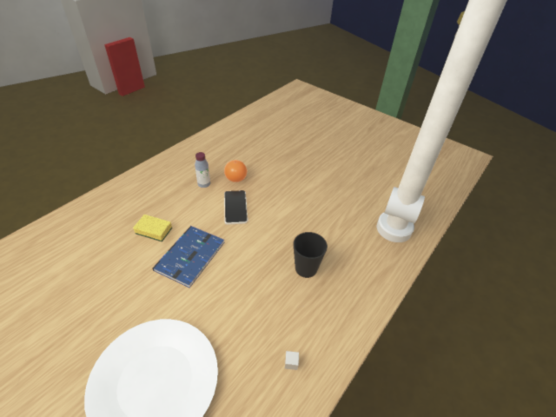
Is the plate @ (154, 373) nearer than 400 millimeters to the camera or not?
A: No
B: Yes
A
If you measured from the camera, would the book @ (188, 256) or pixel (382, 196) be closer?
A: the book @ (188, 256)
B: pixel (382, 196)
A
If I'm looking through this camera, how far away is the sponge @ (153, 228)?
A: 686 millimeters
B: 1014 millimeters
B
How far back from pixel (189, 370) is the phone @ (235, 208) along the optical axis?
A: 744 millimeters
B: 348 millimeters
B
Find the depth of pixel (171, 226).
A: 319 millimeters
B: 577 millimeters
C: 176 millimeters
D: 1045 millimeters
D
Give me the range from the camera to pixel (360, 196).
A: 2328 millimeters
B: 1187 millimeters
B
